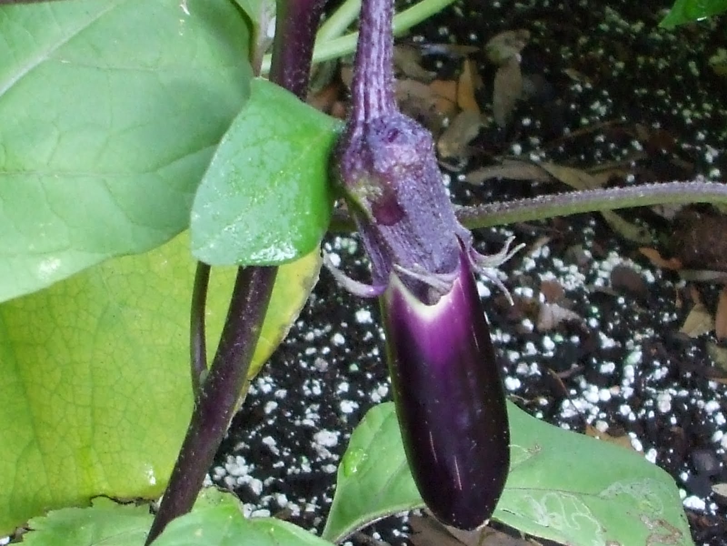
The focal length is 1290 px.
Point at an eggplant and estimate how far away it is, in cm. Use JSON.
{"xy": [449, 400], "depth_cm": 32.5}
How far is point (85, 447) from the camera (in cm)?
51.0
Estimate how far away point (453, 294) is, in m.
0.322
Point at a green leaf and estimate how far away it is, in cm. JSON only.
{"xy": [265, 184], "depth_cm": 29.5}
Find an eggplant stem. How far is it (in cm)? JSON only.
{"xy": [198, 327], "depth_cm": 37.7}
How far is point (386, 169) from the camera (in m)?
0.298
